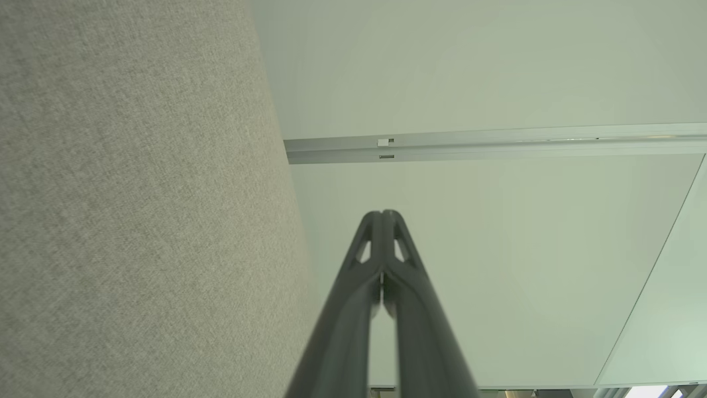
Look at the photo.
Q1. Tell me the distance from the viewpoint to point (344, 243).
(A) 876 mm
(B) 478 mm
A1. (A)

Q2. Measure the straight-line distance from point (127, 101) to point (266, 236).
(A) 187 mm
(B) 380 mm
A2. (A)

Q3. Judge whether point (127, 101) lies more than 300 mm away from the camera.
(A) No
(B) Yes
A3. (A)

